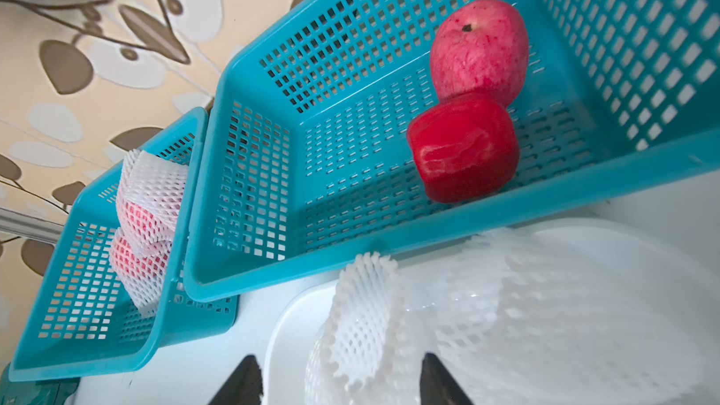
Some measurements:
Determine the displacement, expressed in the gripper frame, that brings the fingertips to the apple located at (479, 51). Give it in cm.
9.9 cm to the right, 8.4 cm up, 16.6 cm forward
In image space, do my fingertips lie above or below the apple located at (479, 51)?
below
